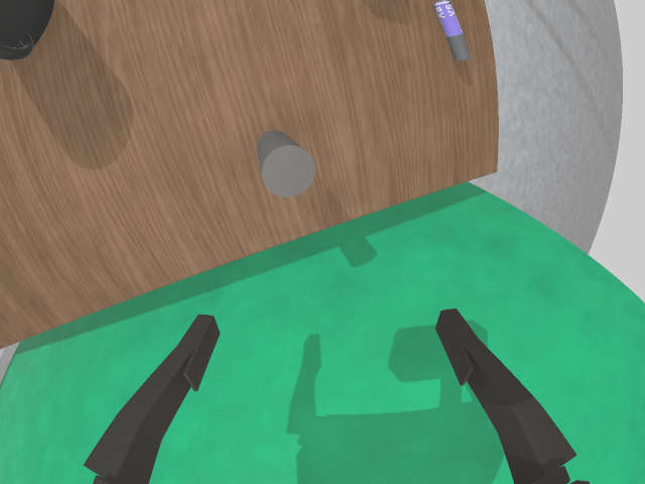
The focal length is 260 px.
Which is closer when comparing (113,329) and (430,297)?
(430,297)

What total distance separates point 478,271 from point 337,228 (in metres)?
0.184

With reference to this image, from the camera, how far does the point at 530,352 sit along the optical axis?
0.439 feet

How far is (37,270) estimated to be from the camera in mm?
170

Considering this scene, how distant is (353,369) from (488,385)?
0.120m

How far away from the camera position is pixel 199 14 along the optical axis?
12.5 centimetres

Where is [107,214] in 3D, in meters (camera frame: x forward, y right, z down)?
(0.180, -0.204, -0.026)

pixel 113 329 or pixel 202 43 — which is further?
pixel 113 329

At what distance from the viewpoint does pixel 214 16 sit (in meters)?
0.130

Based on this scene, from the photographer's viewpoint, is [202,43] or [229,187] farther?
[229,187]

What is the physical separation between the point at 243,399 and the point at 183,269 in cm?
14.1

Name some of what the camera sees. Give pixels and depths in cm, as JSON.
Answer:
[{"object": "battery", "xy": [452, 29], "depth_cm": 16.2}, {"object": "cylinder", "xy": [284, 164], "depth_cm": 12.8}]

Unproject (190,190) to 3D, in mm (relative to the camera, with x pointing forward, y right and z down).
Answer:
(198, -114, -45)

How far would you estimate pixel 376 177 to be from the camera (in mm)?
241

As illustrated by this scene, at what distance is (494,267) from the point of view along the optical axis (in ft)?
0.695

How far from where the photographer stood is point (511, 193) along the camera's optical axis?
1.266 m

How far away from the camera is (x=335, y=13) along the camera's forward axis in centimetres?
15.2

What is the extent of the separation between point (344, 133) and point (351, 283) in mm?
141
